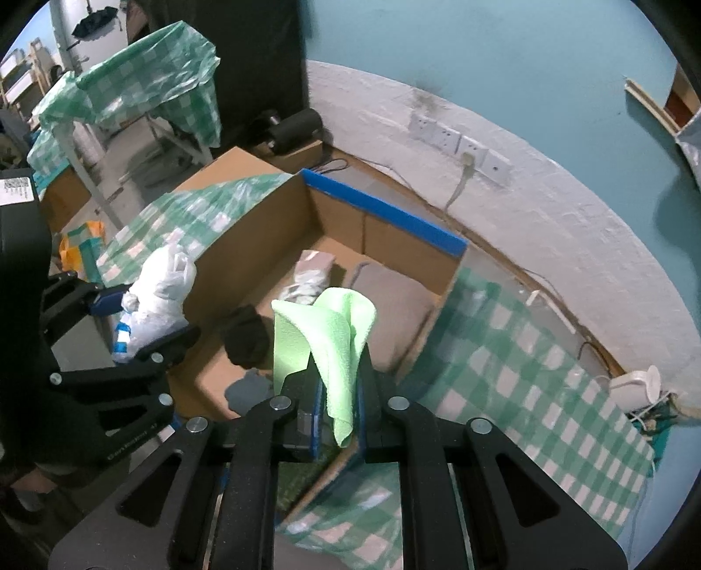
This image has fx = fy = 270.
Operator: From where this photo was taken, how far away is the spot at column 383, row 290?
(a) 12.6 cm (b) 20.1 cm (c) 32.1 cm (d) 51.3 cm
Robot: (c) 32.1 cm
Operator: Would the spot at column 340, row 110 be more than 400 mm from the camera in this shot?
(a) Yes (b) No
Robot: (a) Yes
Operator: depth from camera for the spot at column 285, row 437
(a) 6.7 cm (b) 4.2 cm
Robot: (a) 6.7 cm
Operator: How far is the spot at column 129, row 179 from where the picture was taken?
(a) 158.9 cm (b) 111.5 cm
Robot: (b) 111.5 cm
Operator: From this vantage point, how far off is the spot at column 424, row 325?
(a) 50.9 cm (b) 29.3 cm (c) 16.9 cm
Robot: (b) 29.3 cm
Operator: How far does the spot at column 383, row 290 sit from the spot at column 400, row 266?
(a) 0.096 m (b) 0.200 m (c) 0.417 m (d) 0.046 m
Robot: (d) 0.046 m
